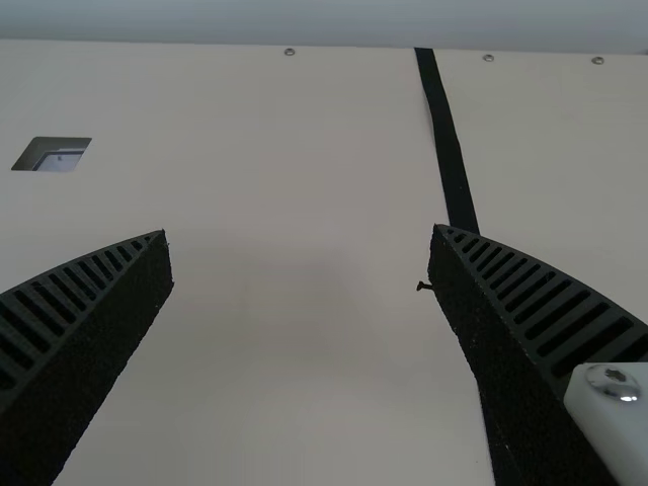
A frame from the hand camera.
* **farther item, the surface at 324,24 vs the black strip seen at 446,142:** The surface at 324,24
* **3D distance between the surface at 324,24 and the black strip seen at 446,142:** 26.6 cm
* **depth reading for the surface at 430,462:** 23.7 cm
* **the surface at 90,195 depth value:** 36.5 cm
* **the surface at 420,210 vs the surface at 164,328 farther:** The surface at 420,210
* **the surface at 424,106 distance from lens:** 44.7 cm
* **straight-line distance the surface at 430,462 to the surface at 333,132:** 31.3 cm
